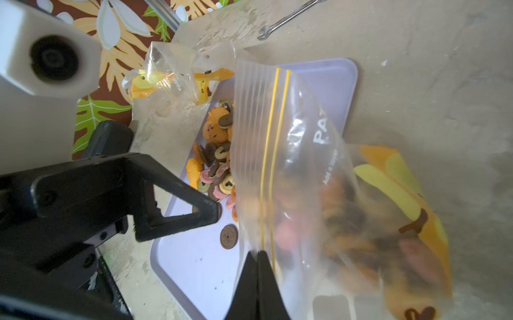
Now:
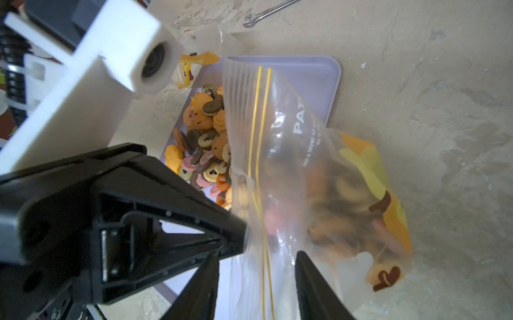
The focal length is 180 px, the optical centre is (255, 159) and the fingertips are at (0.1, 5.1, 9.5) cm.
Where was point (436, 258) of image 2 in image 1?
[491, 289]
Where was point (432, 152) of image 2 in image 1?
[476, 156]
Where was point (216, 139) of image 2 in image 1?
[230, 151]
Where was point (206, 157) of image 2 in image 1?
[222, 169]
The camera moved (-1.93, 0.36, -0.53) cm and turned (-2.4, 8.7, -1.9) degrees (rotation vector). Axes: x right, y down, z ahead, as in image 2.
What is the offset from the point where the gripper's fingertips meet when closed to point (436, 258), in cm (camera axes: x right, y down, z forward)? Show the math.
Same point in image 1: (491, 289)
Lens distortion: small
Without the rotation = (491, 289) rotated by (2.4, -8.7, 1.9) degrees = (421, 265)
Parallax in x = 421 − 436 = -15 px
Pixels from centre = 421 − 255 = 166 px
Depth = (focal length × move right − pixels from centre × move ahead) ÷ parallax = (180 × (-1.93) − 166 × (-0.53)) ÷ (-15) = (-347.4 − (-87.98)) ÷ (-15) = -259.42 ÷ (-15) = 17.3 cm
Right of the camera ≈ 17.5 cm
Down from the camera ≈ 8.9 cm
Offset = (right, down, depth) − fingertips = (17.5, 8.9, 17.3) − (0.1, 5.1, 9.5) = (17.4, 3.8, 7.8) cm
Is that point where the fingertips would close? no
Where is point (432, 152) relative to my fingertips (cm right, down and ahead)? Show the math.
Same point in image 1: (476, 156)
Lens distortion: small
Without the rotation = (476, 156) rotated by (2.4, -8.7, 1.9) degrees = (418, 155)
Parallax in x = 418 − 432 = -14 px
Pixels from centre = 418 − 255 = 163 px
Depth = (focal length × move right − pixels from centre × move ahead) ÷ parallax = (180 × (-1.93) − 163 × (-0.53)) ÷ (-14) = (-347.4 − (-86.39)) ÷ (-14) = -261.01 ÷ (-14) = 18.6 cm
Right of the camera = (x − centre x) × depth ÷ focal length = (432 − 255) × 18.6 ÷ 180 = 18.3 cm
Down from the camera = (y − centre y) × depth ÷ focal length = (152 − 159) × 18.6 ÷ 180 = -0.7 cm
Offset = (right, down, depth) − fingertips = (18.3, -0.7, 18.6) − (0.1, 5.1, 9.5) = (18.2, -5.8, 9.1) cm
Is that point where the fingertips would close? no
